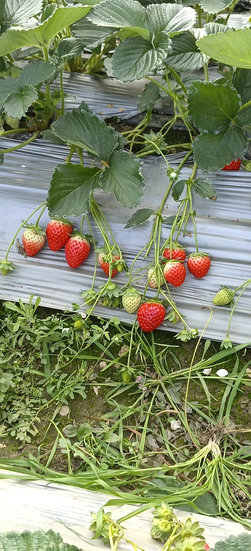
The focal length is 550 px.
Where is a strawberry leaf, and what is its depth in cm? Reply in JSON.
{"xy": [86, 133], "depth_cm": 63.8}
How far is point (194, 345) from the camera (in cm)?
68.0
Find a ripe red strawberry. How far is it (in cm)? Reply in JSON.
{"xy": [77, 250], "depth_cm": 68.4}
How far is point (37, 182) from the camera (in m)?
0.740
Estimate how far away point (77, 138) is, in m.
0.638
